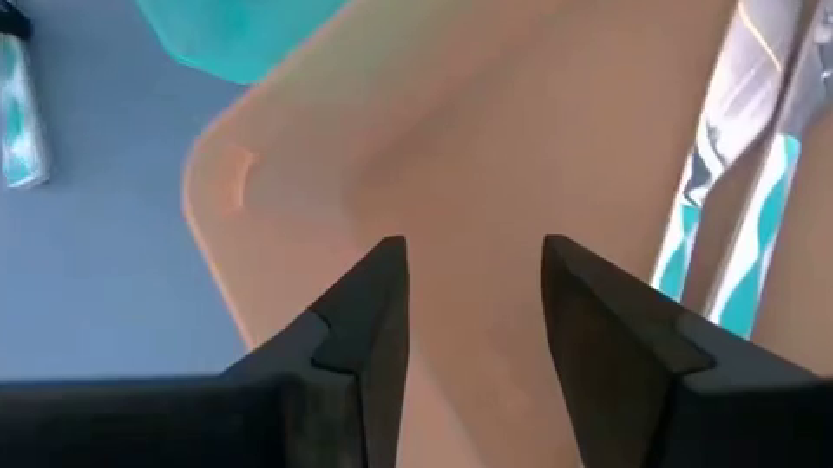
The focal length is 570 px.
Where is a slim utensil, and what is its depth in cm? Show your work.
Position in the image: (748, 73)
Opposite edges: (713, 70), (777, 91)
Size in pixels = √((777 - 713)² + (91 - 70)²) = 67 px
Physical size ≈ 1.9 cm
Distance from the camera = focal length × physical size / size in pixels = 570 × 1.9 / 67 = 16.2 cm
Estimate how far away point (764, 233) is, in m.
0.159
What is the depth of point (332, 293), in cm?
7.8
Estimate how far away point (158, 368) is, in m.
0.243
